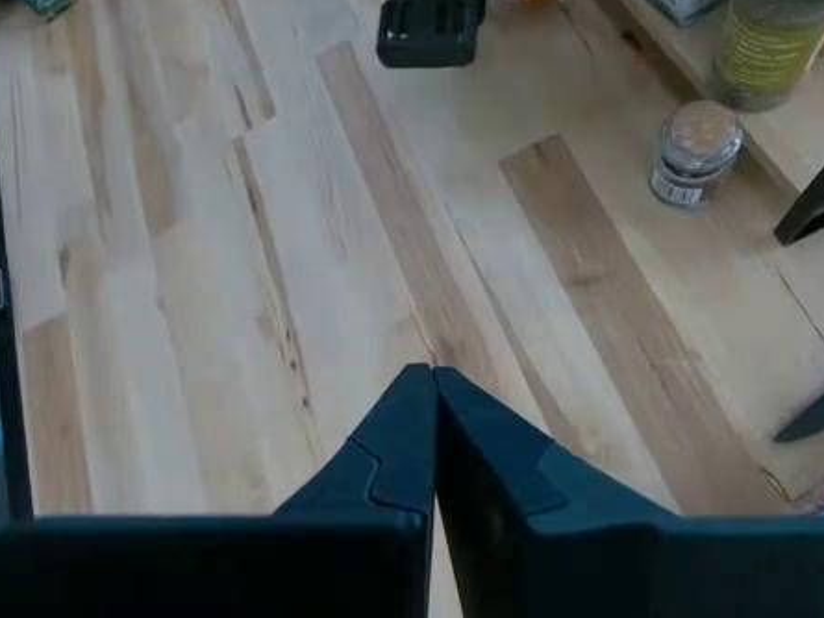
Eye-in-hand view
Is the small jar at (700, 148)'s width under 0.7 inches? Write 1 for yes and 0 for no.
0
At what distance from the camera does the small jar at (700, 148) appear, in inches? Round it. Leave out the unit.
12
